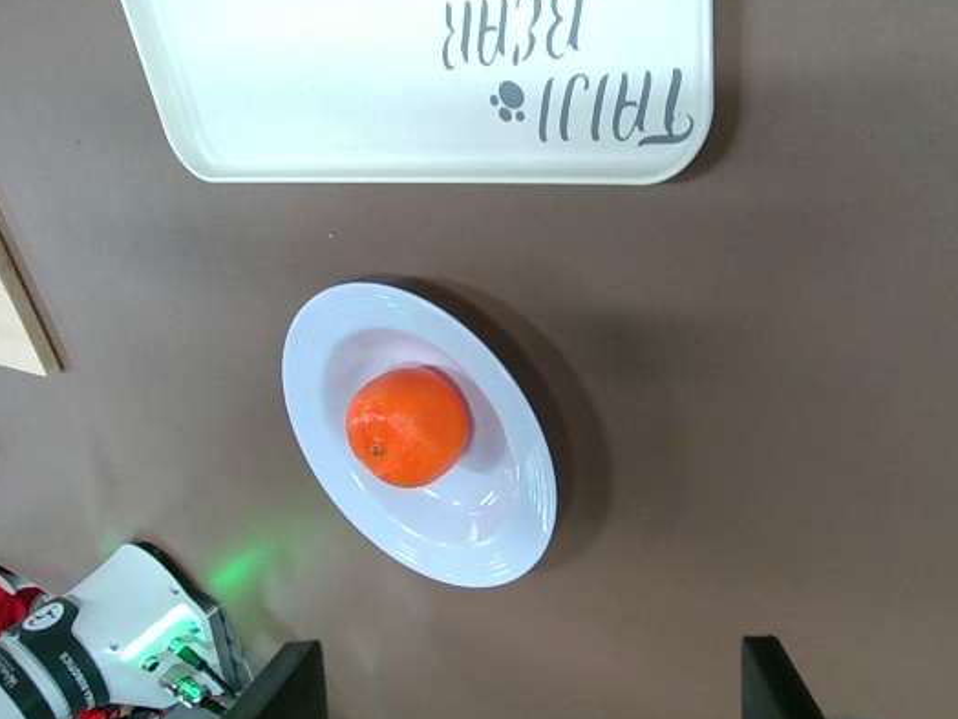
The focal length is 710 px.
The physical width of the orange comes out to 2.8 inches.
In this photo, of the plate seen at (x=478, y=525) and the wooden cutting board, the more distant one is the wooden cutting board.
